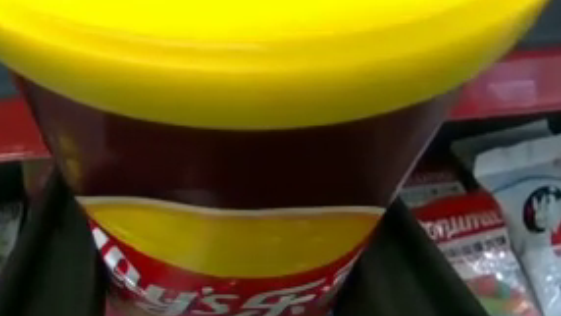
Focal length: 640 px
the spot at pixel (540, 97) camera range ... 423 mm.
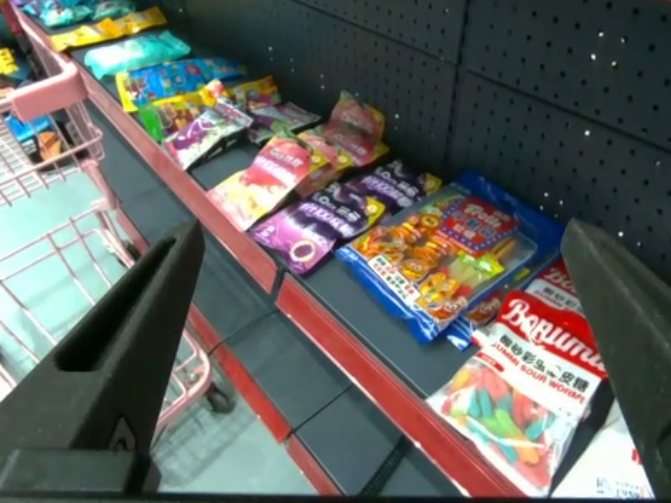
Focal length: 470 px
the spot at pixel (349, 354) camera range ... 509 mm.
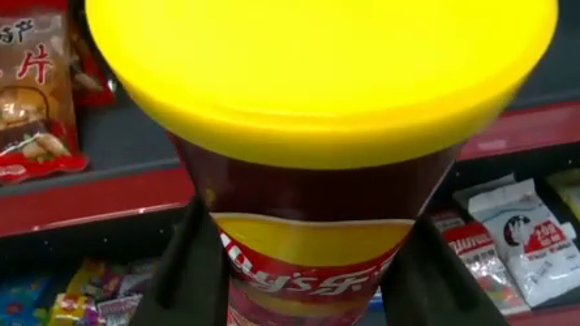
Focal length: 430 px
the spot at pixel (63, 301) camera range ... 761 mm.
